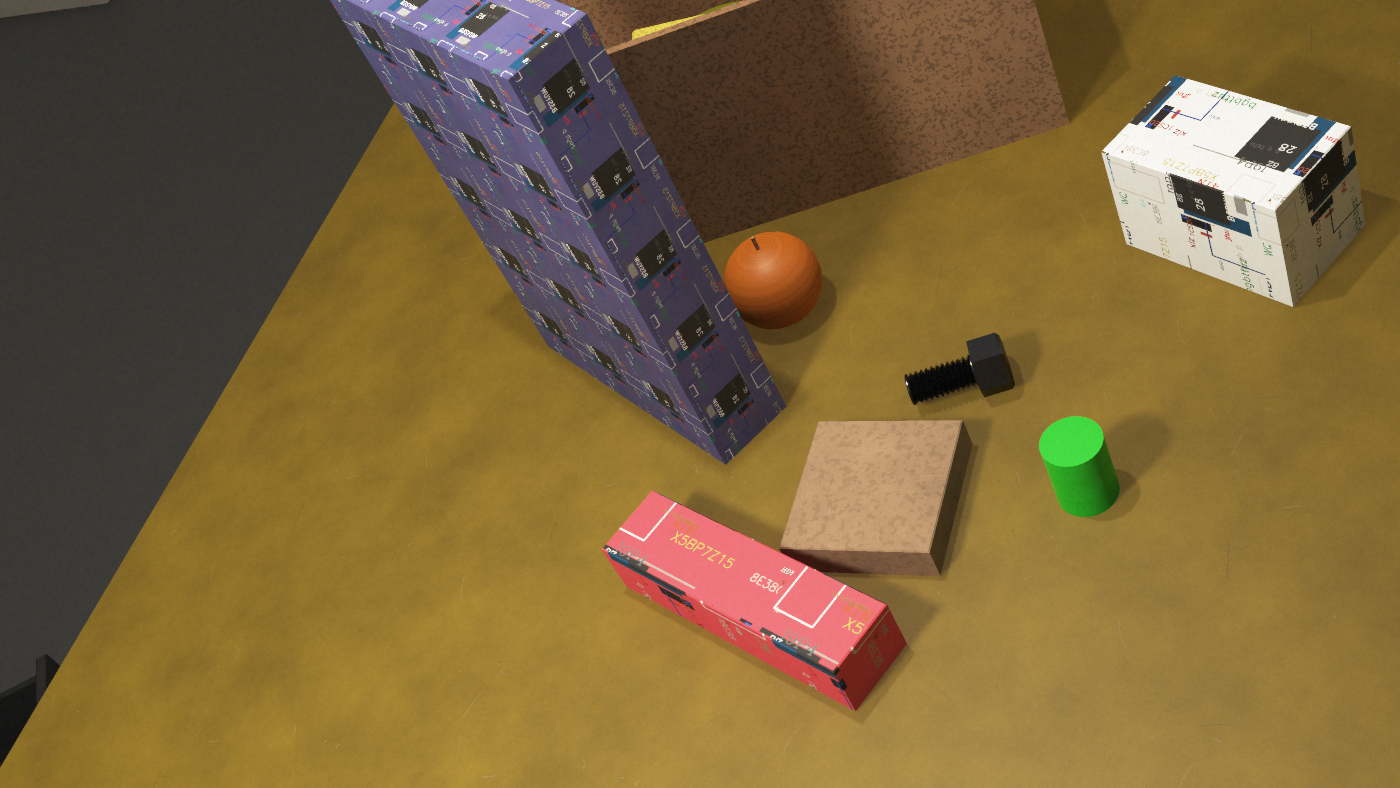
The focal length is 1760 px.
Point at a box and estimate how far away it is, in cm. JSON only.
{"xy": [1236, 187], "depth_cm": 96.1}
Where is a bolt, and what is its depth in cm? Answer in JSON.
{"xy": [963, 373], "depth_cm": 102.5}
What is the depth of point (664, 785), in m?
0.94
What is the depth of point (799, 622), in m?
0.93
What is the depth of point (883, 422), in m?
1.02
